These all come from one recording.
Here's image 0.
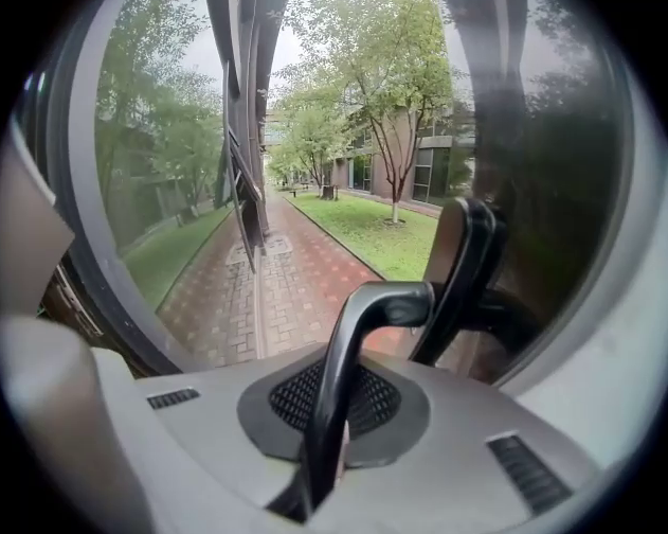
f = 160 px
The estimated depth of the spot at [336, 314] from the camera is 5.1 feet.
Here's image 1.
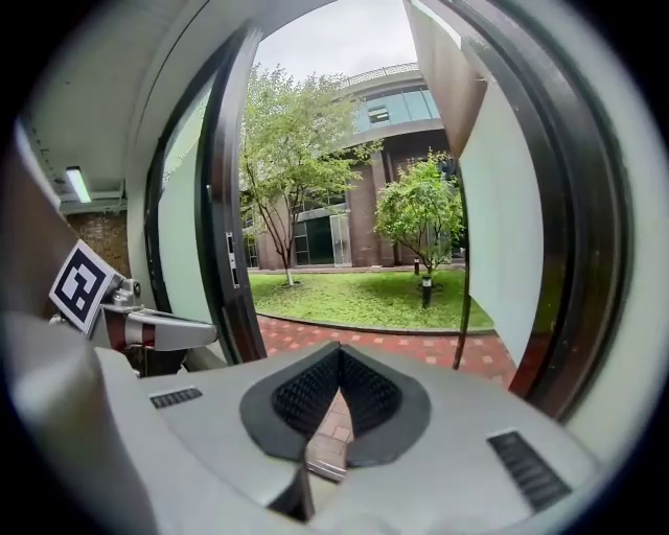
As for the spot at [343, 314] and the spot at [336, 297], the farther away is the spot at [336, 297].
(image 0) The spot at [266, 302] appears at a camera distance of 5.6 feet.
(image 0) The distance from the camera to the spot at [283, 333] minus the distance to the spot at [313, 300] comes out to -1.2 feet.
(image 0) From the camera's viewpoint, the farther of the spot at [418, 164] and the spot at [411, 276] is the spot at [418, 164].
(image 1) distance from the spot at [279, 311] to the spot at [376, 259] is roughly 15.8 feet
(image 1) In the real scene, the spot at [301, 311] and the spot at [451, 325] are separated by 7.7 feet, point to point.
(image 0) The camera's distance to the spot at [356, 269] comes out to 7.3 feet.
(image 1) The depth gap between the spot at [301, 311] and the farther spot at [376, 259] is 12.6 feet.
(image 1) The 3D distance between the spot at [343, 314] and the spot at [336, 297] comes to 2.9 feet.
